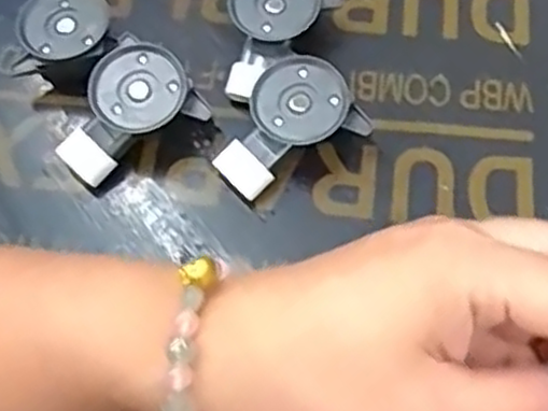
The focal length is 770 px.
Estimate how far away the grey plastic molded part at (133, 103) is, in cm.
35.6
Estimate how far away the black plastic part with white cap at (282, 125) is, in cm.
34.8
